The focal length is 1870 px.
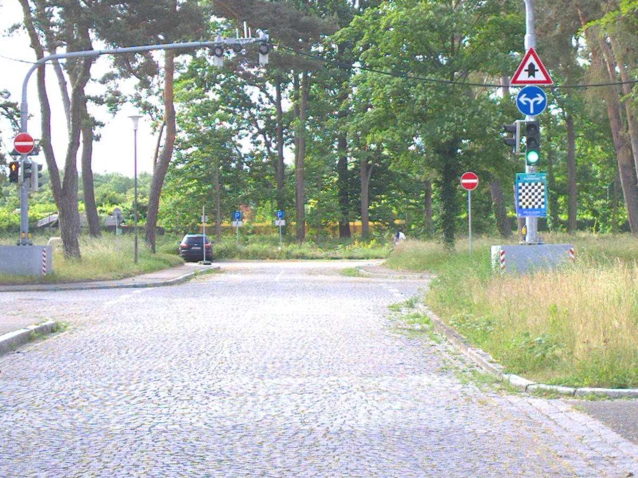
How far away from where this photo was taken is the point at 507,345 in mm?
22147

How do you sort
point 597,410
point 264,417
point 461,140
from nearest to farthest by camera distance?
point 264,417, point 597,410, point 461,140

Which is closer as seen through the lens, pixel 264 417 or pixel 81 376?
pixel 264 417

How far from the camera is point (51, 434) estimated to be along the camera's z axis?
13596 mm

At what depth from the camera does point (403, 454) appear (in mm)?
12417

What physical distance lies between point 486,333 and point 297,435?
12.0 metres

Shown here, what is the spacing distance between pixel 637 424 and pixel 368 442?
8.69ft

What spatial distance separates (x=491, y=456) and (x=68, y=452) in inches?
112

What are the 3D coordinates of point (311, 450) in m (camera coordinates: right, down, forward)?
(-0.05, 1.41, 12.52)

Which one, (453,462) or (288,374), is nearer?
(453,462)

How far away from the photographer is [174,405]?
52.0ft

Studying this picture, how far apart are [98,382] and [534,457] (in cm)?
712

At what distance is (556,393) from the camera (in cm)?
1766

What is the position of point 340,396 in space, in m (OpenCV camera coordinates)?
(0.19, 1.38, 16.35)

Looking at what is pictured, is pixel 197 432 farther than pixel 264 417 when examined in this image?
No

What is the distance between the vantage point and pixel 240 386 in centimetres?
1744

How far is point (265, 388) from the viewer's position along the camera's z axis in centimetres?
1725

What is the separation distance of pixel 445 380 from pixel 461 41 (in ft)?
161

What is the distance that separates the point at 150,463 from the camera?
466 inches

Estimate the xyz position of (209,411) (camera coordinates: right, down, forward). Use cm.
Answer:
(-90, 140, 1523)

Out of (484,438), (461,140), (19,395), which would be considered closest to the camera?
(484,438)

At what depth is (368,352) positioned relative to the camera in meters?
22.8

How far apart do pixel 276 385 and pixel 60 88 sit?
44226 millimetres
